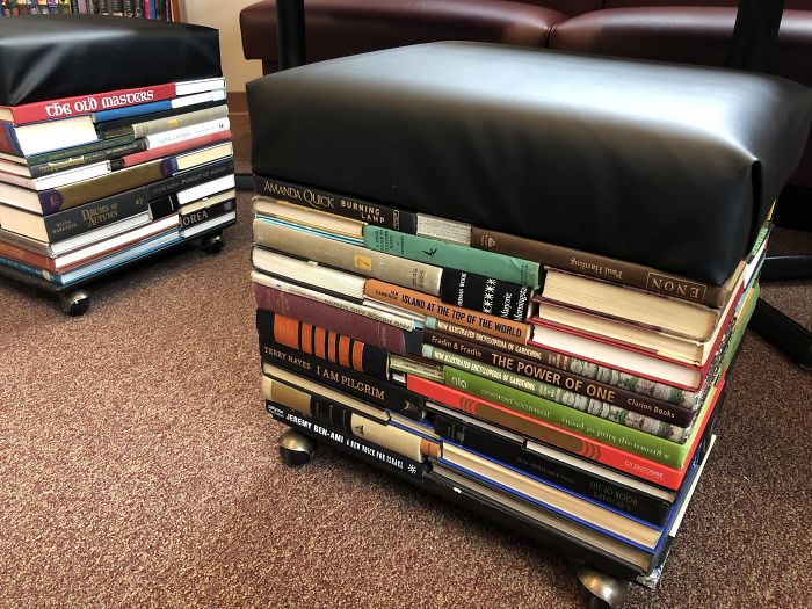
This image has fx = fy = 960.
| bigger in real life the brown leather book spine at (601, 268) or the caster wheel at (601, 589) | the brown leather book spine |
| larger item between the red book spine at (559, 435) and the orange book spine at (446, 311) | the red book spine |
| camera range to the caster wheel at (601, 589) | 815 mm |
